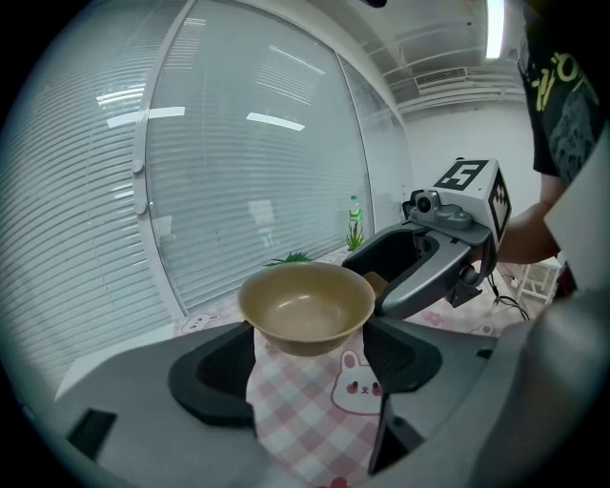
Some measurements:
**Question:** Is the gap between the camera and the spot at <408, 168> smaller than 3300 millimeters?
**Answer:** Yes

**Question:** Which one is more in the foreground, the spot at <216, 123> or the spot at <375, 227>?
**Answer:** The spot at <216, 123>

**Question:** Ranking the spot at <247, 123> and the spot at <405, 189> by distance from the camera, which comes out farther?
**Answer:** The spot at <405, 189>

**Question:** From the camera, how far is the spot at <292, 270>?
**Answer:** Approximately 132 millimeters

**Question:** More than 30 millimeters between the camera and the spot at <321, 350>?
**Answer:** Yes

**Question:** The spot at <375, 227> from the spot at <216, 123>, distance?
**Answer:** Approximately 1033 millimeters

